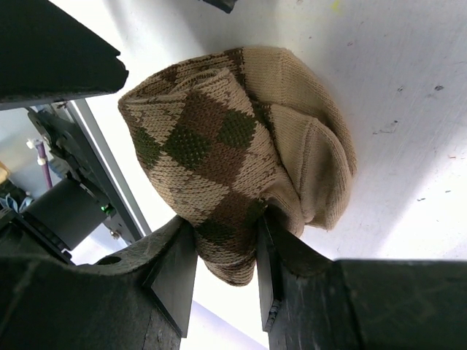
The width of the fabric is 6.9 cm.
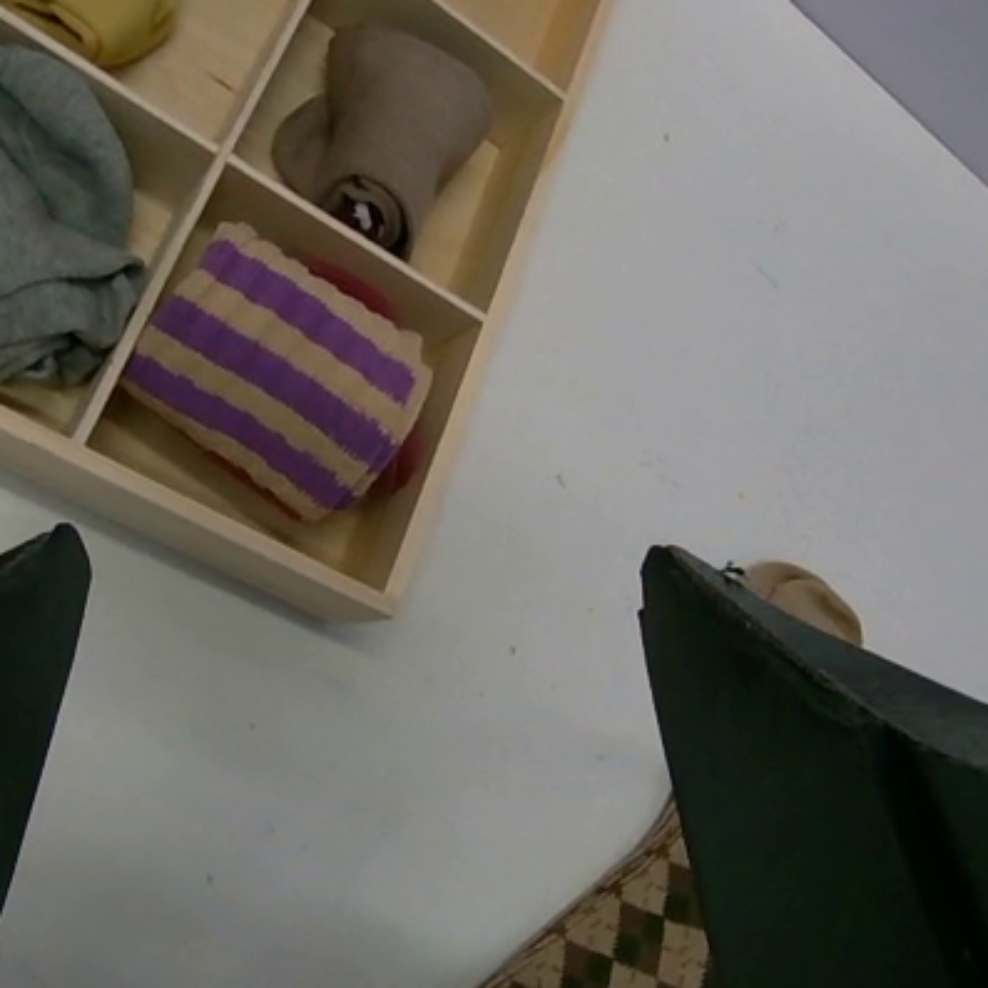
The width of the purple-striped roll is 8.5 cm.
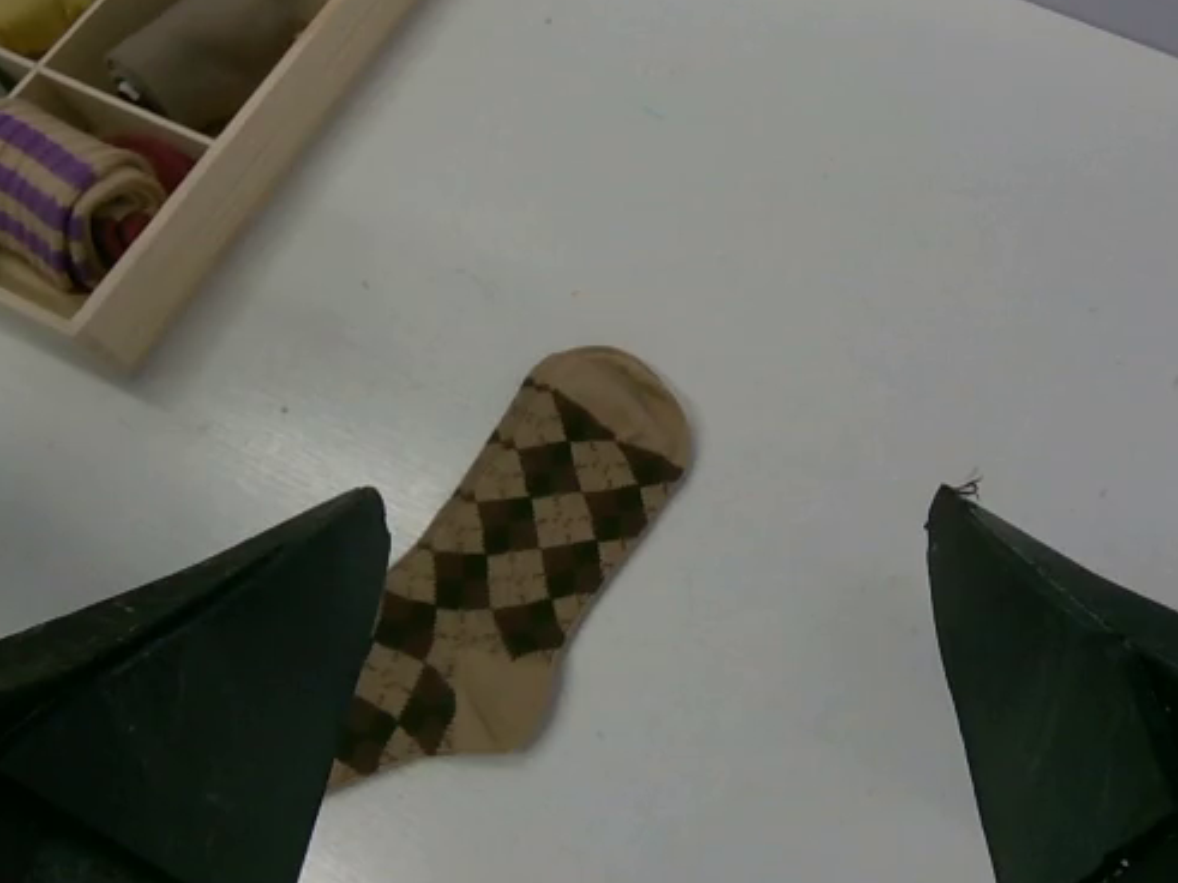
The width of the sock at (584, 461) is 8.2 cm.
